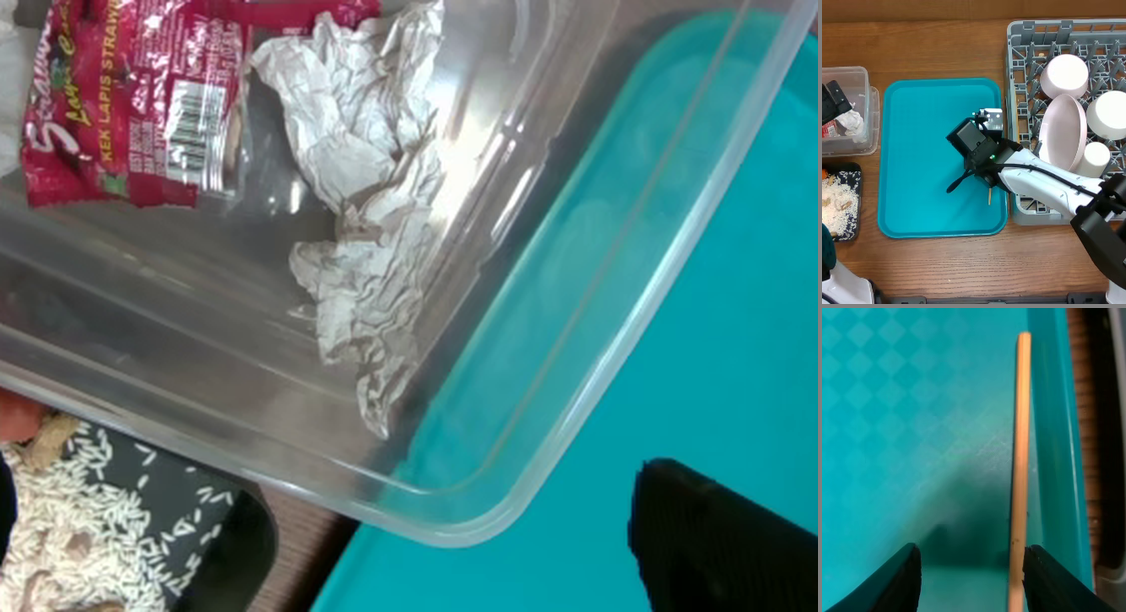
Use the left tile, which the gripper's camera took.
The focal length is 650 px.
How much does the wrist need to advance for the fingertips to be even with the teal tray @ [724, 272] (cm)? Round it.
17 centimeters
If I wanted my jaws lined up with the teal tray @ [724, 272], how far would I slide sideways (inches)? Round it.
right by 7 inches
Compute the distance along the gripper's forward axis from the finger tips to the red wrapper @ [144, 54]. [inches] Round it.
5 inches
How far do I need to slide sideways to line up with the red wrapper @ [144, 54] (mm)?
left by 55 millimeters
